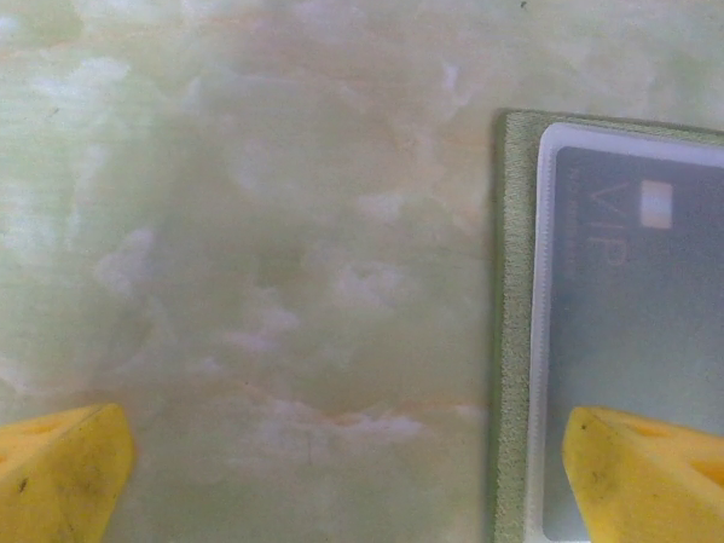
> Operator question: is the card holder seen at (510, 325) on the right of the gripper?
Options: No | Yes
Yes
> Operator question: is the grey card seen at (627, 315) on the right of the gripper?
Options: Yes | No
Yes
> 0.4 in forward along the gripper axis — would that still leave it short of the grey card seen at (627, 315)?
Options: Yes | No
Yes
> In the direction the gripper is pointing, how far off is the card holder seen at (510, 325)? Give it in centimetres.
1.9 cm.
